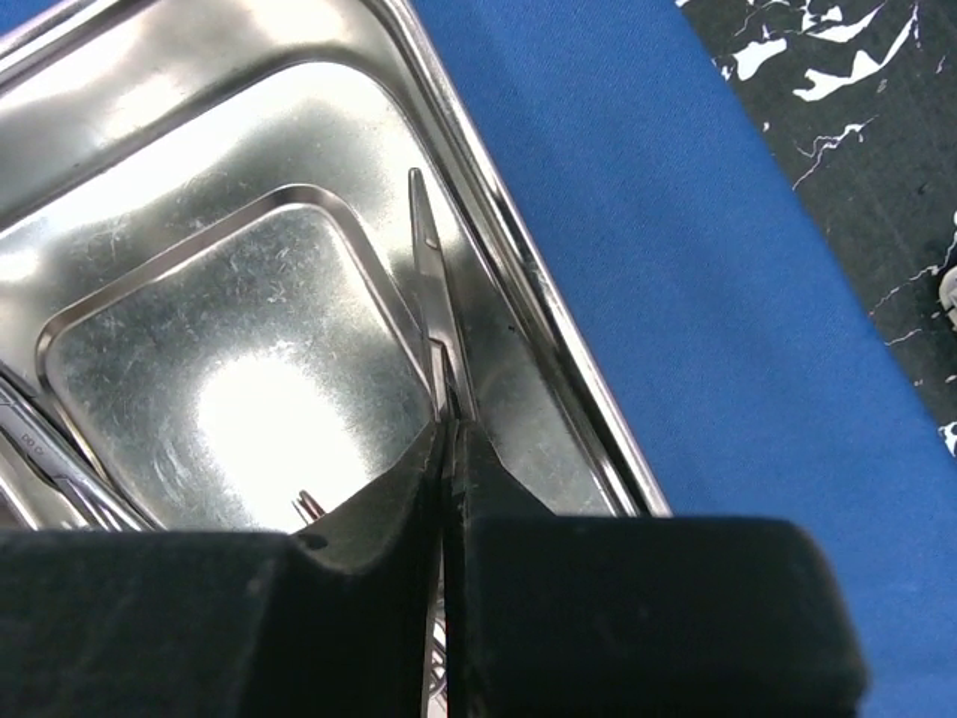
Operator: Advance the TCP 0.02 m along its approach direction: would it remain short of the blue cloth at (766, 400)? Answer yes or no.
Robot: No.
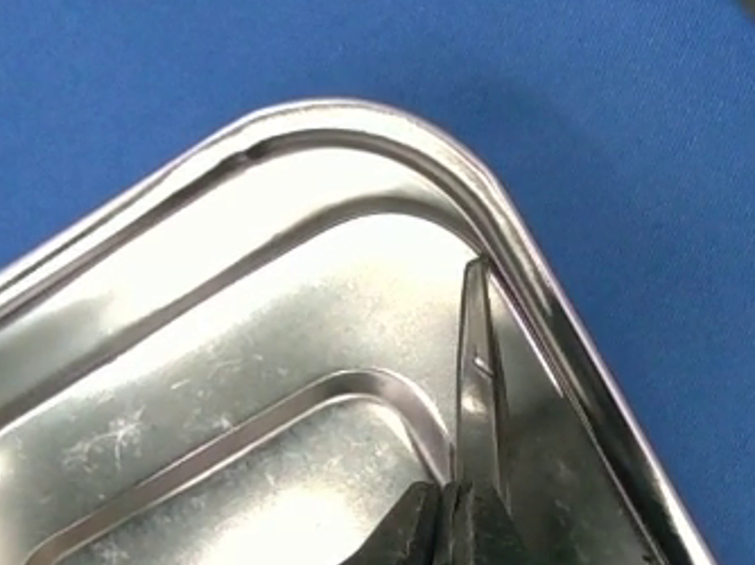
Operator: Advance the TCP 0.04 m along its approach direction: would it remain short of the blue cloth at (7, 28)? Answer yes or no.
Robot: Yes.
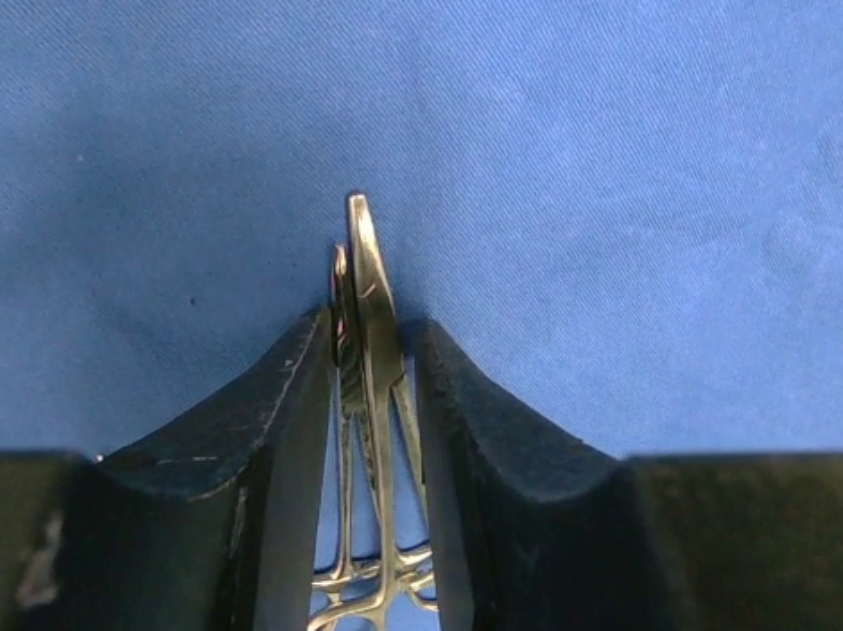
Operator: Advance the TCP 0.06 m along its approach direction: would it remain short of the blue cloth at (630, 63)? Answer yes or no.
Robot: No.
